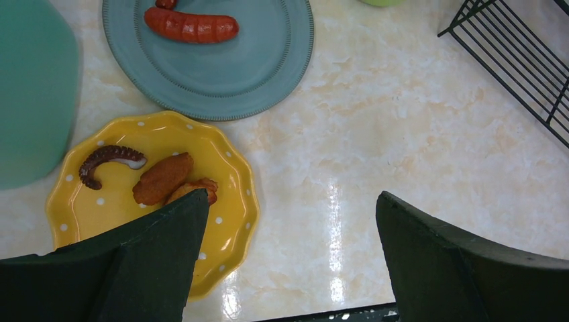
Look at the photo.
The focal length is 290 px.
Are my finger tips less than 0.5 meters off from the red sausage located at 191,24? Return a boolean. True
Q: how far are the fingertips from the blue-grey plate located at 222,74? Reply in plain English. The gap from the gripper tips to the blue-grey plate located at 222,74 is around 22.1 centimeters.
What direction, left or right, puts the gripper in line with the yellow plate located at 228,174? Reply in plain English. With respect to the fingers, the yellow plate located at 228,174 is located on the left.
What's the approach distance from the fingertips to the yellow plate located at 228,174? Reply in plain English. In the gripper's forward direction, the gap from the tips to the yellow plate located at 228,174 measures 11.3 centimeters.
